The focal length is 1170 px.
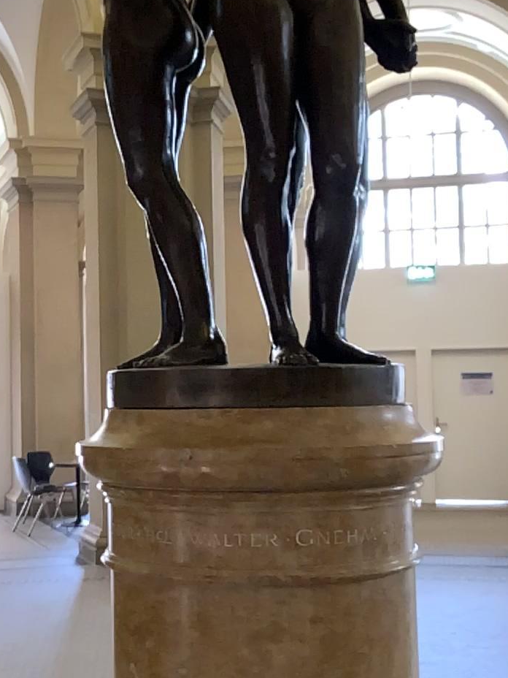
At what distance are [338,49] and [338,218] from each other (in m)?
0.24

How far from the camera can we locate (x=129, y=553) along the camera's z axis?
159cm

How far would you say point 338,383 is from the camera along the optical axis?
1.58 meters

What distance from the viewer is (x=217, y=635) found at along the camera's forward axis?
1.53m

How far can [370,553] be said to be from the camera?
1.58 meters

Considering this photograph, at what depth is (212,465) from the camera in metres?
1.50

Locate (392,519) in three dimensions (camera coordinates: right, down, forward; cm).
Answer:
(19, 25, 163)

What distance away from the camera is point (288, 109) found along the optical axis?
158 cm

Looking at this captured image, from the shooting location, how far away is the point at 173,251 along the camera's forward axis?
1.71 meters

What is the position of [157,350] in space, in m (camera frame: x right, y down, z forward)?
(-0.14, 0.02, 1.67)

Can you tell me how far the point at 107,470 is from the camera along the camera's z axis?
5.30 feet

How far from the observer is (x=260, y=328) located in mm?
1642

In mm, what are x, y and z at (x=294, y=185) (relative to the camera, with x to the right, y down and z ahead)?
(55, -209, 1600)
